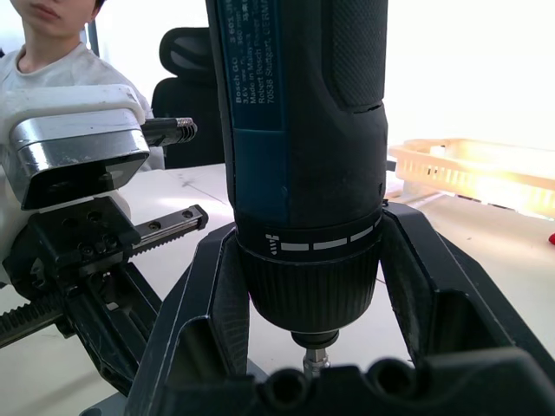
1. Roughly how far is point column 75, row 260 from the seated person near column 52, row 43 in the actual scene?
roughly 91.8 centimeters
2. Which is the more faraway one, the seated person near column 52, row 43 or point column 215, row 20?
the seated person near column 52, row 43
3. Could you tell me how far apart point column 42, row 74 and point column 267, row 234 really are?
roughly 99.8 centimeters
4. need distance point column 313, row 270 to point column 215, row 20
roughly 5.5 centimeters
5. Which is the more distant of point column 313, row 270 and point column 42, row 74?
point column 42, row 74
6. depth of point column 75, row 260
roughly 12.8 centimeters
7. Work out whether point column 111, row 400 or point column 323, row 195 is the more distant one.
point column 111, row 400
